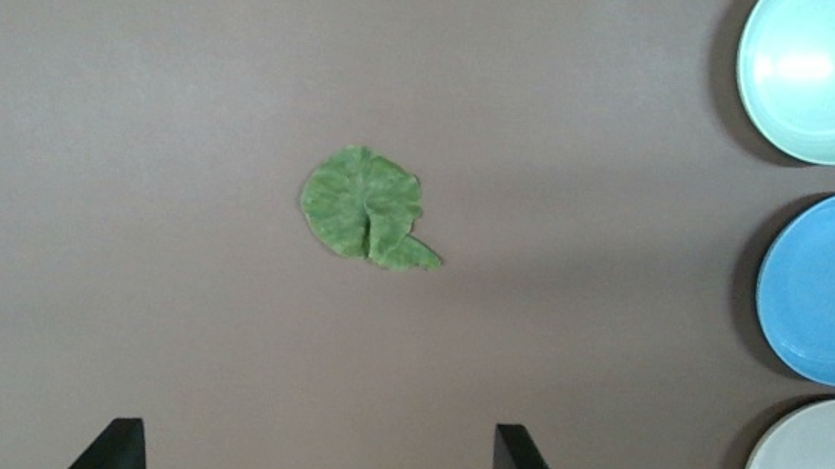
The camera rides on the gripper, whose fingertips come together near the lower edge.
quick check: the crinkled dull-green lettuce leaf left or right of the tool tip
Answer:
right
Work out how far the crinkled dull-green lettuce leaf is from the camera's viewpoint. Give it in cm.
Answer:
58 cm
Vertically, in the gripper's view, how far is the crinkled dull-green lettuce leaf from the jaws' center line? Give it in cm.
Answer:
5 cm up
